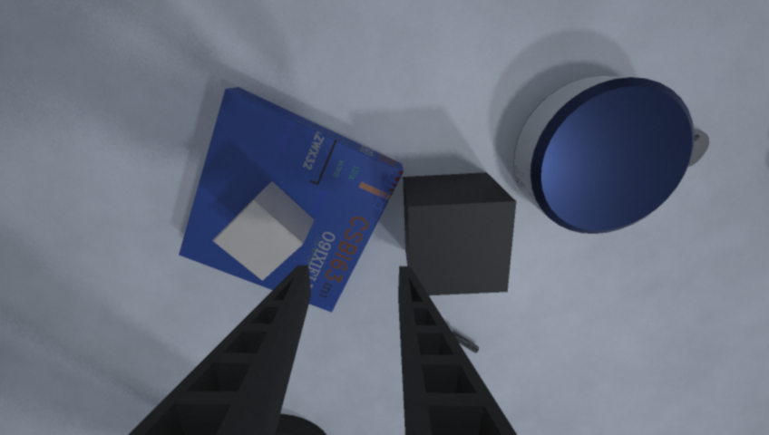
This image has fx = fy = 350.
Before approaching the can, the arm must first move 12.6 centimetres to the right and 3.3 centimetres up.
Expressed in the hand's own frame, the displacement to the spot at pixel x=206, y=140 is 9.7 centimetres to the left, 3.2 centimetres up and 10.2 centimetres forward.
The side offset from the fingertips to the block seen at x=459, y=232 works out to 5.0 centimetres to the right.
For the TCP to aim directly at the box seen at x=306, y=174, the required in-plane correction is 3.3 centimetres to the left and 1.7 centimetres up.
